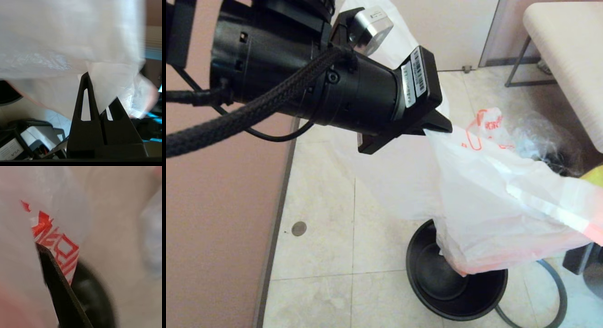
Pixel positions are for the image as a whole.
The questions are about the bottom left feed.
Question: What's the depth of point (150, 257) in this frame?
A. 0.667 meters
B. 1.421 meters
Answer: A. 0.667 meters

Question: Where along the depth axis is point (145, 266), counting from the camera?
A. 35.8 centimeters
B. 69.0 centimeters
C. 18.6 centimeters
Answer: B. 69.0 centimeters

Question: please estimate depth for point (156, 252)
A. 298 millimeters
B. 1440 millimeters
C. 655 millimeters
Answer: C. 655 millimeters

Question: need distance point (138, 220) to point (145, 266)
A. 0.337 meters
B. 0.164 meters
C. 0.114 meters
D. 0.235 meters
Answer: C. 0.114 meters

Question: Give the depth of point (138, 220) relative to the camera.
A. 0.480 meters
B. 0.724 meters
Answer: B. 0.724 meters

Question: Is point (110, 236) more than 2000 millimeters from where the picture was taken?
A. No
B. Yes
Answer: A. No

